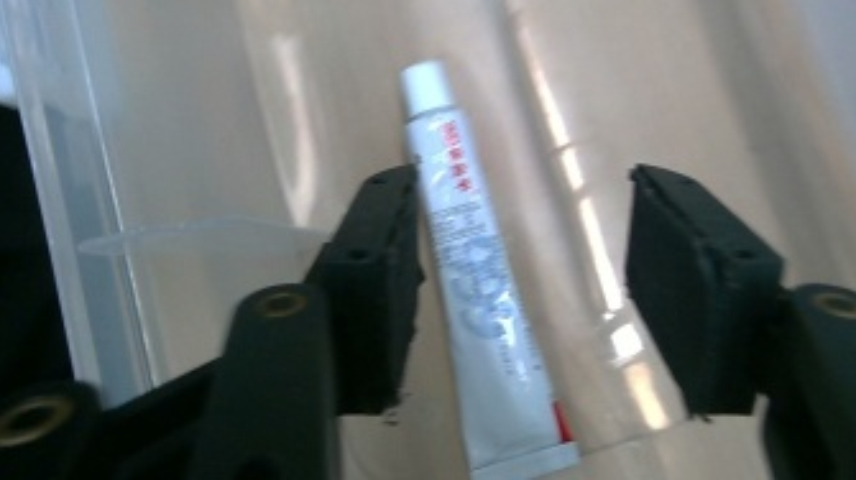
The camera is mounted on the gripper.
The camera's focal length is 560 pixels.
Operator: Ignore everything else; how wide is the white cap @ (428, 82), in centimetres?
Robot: 1.4 centimetres
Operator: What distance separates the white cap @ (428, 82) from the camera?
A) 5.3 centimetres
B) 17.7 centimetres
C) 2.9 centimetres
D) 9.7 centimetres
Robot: B) 17.7 centimetres
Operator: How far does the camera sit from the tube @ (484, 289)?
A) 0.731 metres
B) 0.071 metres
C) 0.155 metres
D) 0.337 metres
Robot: C) 0.155 metres
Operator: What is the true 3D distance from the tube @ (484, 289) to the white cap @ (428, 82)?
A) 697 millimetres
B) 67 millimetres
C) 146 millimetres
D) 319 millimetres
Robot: B) 67 millimetres
